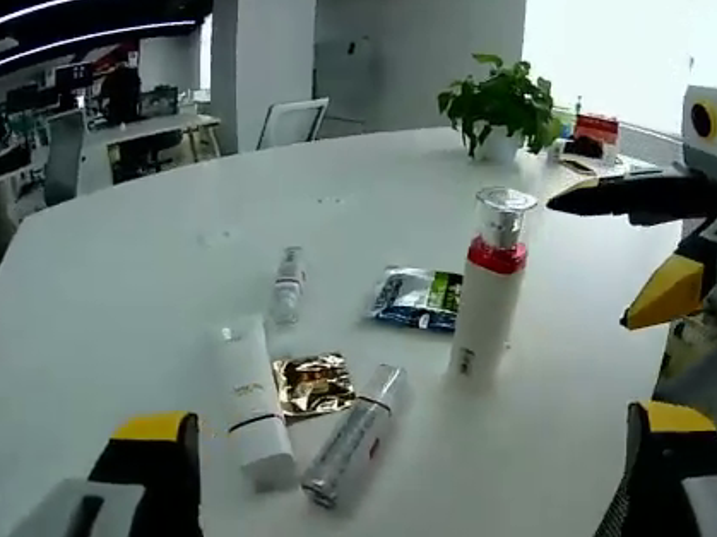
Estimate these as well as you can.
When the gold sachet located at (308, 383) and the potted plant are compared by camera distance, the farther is the potted plant.
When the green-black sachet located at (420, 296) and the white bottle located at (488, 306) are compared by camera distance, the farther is the green-black sachet.
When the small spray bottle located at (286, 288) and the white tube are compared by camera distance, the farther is the small spray bottle.
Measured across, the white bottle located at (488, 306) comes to 41 millimeters.
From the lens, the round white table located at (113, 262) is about 424 millimeters away.
